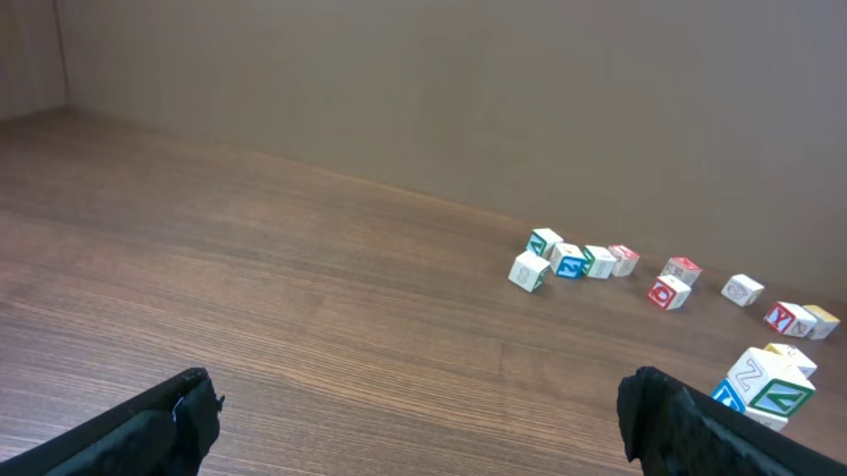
the pale wooden cube at pixel x=531, y=266 camera range	46.3 centimeters
width of the pale wooden cube at pixel x=531, y=266	3.5 centimeters
